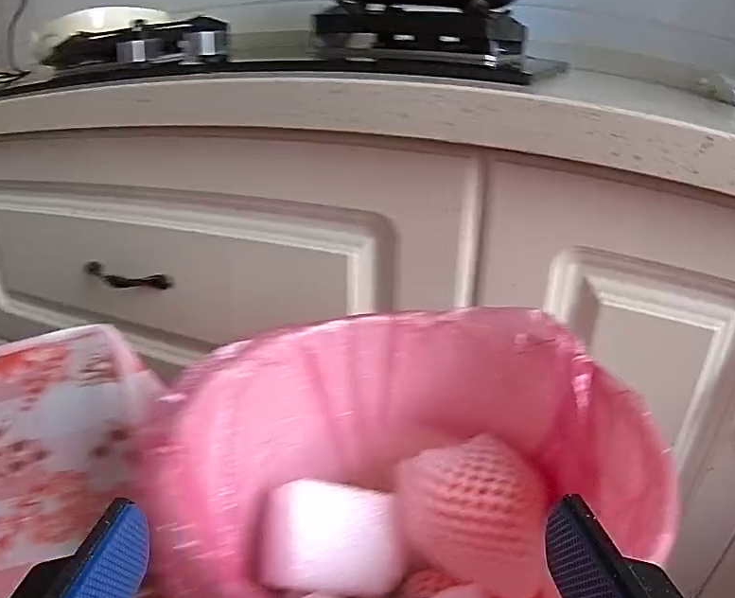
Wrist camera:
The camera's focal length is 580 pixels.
From the look of it, pixel (253, 469) is 31.4 cm from the camera.
The depth of pixel (56, 499) exceeds that of pixel (181, 452) by 5.4 cm.
The 3D distance between pixel (665, 219) and pixel (253, 469) comes to 31.3 cm.
The camera is separated from pixel (665, 219) by 36.2 cm.
The estimated depth of pixel (84, 360) from the camera is 42.7 cm.
Seen from the camera, of pixel (218, 503) and pixel (680, 580) the further one is pixel (680, 580).
